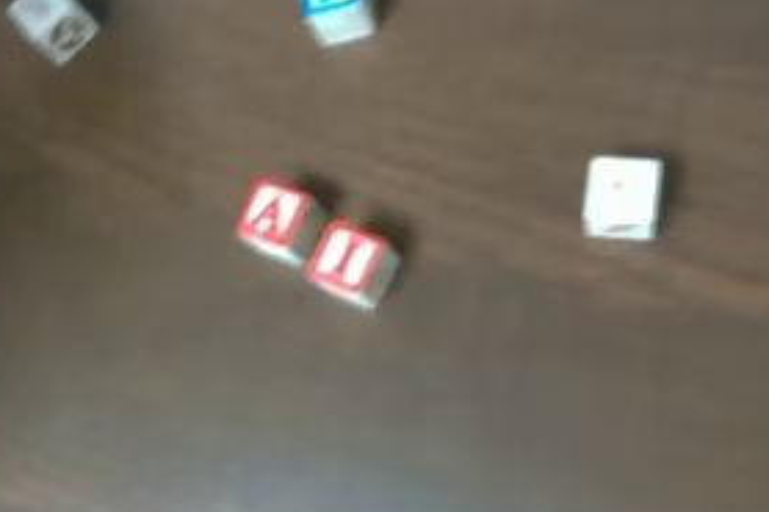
true width of the red letter-I wooden cube at (286, 217):
3.8 cm
distance from camera to the block at (51, 17):
49.5 cm
the red letter-I wooden cube at (286, 217) range from camera:
44.3 cm
